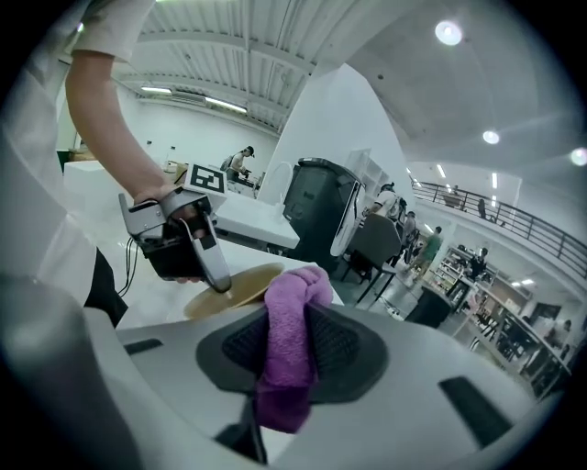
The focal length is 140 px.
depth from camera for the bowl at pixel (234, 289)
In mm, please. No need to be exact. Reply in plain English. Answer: Looks like 171 millimetres.
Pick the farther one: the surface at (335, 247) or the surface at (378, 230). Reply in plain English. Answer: The surface at (335, 247) is the farther one.
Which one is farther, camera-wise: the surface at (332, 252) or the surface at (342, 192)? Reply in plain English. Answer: The surface at (332, 252) is the farther one.
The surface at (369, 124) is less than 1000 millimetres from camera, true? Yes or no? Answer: no
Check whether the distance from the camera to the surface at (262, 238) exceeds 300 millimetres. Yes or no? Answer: yes
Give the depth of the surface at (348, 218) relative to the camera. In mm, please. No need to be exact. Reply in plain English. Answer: Estimated at 1254 millimetres.
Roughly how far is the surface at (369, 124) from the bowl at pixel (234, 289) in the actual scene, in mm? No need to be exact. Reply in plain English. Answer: About 3212 millimetres, straight-line.
